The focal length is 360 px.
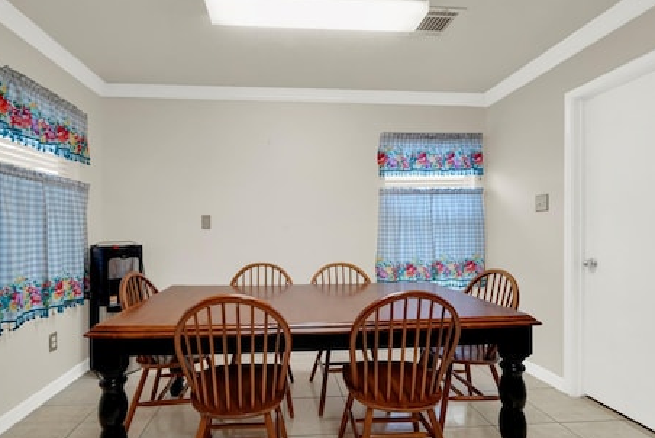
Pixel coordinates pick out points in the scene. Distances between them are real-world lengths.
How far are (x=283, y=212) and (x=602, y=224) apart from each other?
2.39 metres

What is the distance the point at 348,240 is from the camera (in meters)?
3.46

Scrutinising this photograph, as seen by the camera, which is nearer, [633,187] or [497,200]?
[633,187]

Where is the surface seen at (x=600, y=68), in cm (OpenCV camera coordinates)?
(173, -95, 243)

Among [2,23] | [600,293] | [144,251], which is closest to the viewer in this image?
[2,23]

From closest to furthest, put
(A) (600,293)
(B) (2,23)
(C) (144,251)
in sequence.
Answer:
1. (B) (2,23)
2. (A) (600,293)
3. (C) (144,251)

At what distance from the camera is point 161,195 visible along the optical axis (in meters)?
3.19

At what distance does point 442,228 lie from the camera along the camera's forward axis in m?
3.54

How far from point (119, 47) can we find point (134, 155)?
97cm

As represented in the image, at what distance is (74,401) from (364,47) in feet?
10.4

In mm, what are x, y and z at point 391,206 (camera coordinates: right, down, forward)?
(593, -114, 3467)

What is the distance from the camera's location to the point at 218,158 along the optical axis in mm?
3281

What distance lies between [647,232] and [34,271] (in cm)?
370

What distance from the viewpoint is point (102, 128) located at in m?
3.12

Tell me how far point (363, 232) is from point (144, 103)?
235 centimetres

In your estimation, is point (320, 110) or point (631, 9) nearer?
point (631, 9)

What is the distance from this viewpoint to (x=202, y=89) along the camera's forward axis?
127 inches

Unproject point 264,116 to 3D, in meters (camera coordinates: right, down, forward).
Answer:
(-0.60, -0.95, 3.34)

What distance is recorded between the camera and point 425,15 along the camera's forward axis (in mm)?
2142

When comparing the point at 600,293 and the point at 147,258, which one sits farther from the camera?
the point at 147,258

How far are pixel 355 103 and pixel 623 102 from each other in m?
1.95

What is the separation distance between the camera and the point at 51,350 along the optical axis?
2369 millimetres

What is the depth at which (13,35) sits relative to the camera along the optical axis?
207 cm
